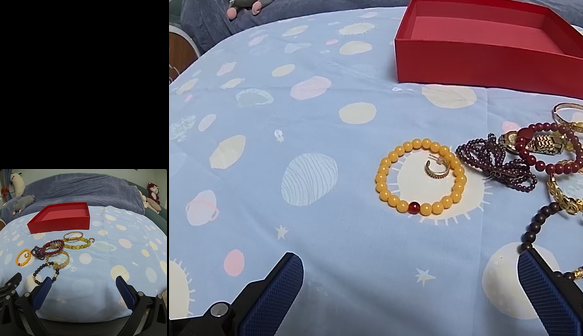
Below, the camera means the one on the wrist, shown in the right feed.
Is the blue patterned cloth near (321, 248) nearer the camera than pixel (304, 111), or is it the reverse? The blue patterned cloth near (321, 248)
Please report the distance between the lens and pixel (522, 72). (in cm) About 22.3 cm
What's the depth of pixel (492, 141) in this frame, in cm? About 19.2 cm
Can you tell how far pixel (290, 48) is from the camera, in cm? About 38.5 cm
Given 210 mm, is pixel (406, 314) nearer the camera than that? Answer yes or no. Yes
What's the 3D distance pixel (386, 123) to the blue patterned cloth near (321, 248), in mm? About 120 mm
